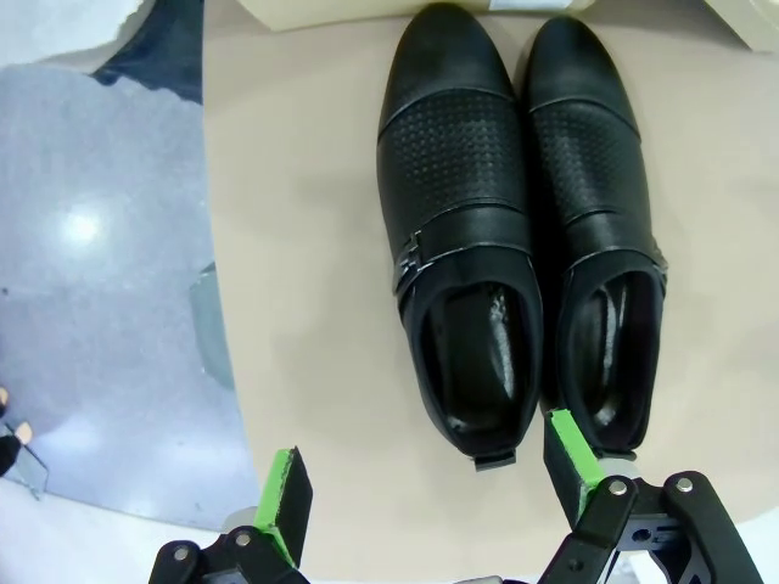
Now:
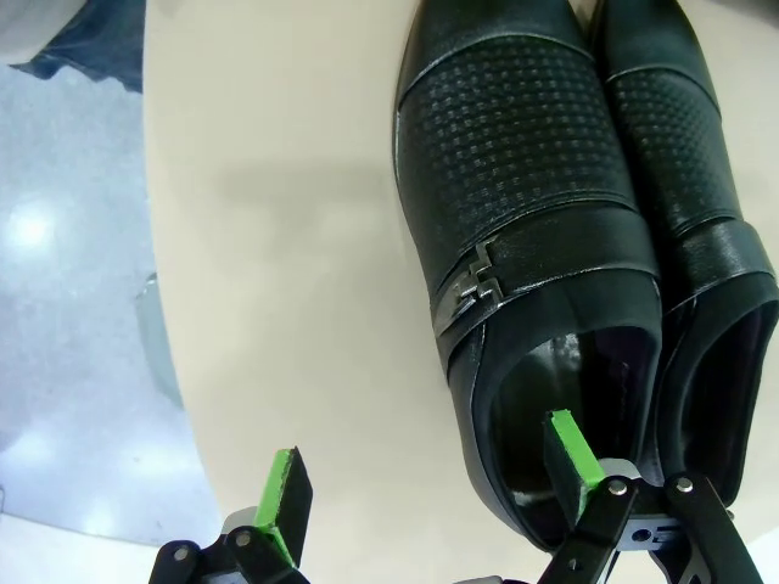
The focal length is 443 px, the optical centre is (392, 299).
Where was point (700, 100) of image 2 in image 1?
[609, 121]
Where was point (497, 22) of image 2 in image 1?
[436, 81]
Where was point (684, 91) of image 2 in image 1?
[592, 116]
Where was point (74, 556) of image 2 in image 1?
[113, 535]
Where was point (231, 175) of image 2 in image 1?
[267, 188]
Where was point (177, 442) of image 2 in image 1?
[220, 426]
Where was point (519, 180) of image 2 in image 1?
[438, 192]
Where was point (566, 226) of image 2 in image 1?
[463, 220]
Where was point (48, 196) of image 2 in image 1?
[105, 196]
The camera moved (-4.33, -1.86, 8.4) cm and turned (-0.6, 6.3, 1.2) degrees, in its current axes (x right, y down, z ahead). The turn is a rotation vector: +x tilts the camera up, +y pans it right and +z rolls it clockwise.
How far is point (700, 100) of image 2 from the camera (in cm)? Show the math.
Match in image 1: (609, 121)
Lens distortion: too large to triangulate
Depth by eye: about 15.5 cm
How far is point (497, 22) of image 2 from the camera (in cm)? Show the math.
Match in image 1: (436, 81)
Lens distortion: too large to triangulate
Depth by eye: about 14.5 cm
